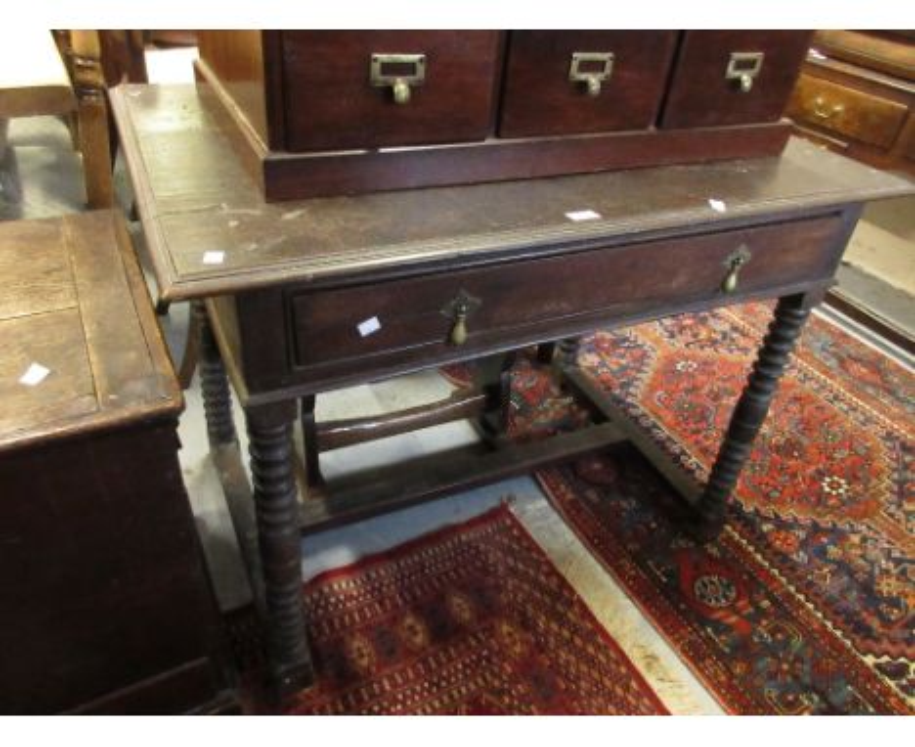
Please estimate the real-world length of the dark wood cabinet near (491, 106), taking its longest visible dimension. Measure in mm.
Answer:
845 mm.
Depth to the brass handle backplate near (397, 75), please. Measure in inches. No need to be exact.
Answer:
54 in.
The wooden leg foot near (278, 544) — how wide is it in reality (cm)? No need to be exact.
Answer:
6 cm.
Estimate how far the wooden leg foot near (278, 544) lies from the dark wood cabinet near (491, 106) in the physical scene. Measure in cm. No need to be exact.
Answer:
74 cm.
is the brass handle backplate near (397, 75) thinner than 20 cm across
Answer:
Yep.
